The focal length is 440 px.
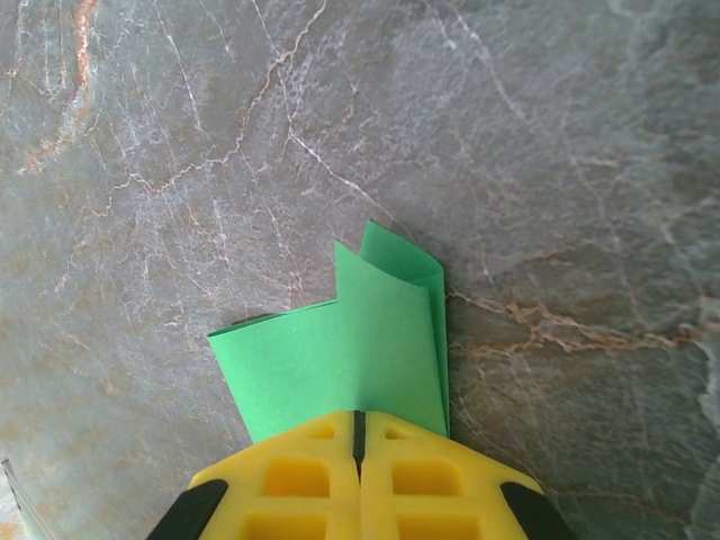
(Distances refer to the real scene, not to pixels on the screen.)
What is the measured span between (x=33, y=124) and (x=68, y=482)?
29.0 centimetres

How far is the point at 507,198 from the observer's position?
0.06 meters

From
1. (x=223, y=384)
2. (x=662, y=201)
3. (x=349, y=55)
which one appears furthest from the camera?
(x=223, y=384)

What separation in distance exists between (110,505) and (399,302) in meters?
0.28

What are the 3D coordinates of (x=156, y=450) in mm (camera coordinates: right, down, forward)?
(-87, 77, 183)

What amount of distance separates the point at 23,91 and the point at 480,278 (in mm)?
183

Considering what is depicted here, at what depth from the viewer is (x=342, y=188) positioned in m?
0.08

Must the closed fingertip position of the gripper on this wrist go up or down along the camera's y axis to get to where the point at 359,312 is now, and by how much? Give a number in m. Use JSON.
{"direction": "up", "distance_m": 0.027}

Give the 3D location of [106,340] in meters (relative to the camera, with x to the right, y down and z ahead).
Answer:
(-0.108, 0.031, 0.182)

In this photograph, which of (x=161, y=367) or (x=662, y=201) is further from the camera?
(x=161, y=367)

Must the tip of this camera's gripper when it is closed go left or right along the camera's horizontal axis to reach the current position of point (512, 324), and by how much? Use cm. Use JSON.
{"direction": "right", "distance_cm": 2.2}

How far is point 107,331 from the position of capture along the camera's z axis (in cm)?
17.8

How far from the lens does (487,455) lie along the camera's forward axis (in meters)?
0.08

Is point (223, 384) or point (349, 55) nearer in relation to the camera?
point (349, 55)

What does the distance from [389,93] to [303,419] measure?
0.07 metres

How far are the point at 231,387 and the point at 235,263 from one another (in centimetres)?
3.8

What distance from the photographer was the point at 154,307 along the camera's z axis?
14.3cm

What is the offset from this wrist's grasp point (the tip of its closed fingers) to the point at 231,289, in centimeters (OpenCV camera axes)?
(-3.4, -2.9, 1.8)

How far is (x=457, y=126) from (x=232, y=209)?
0.193ft

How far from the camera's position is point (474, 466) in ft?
0.22

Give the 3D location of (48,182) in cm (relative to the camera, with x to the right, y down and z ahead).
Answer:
(-12.4, -3.3, 17.1)

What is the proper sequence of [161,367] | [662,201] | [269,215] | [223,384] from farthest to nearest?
[161,367], [223,384], [269,215], [662,201]

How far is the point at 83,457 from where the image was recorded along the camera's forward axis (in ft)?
0.89

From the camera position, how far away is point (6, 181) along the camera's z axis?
0.20 meters

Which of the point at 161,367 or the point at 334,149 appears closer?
the point at 334,149

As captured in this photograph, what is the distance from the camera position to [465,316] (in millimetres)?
71

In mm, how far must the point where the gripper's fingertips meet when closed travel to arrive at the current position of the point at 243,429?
53
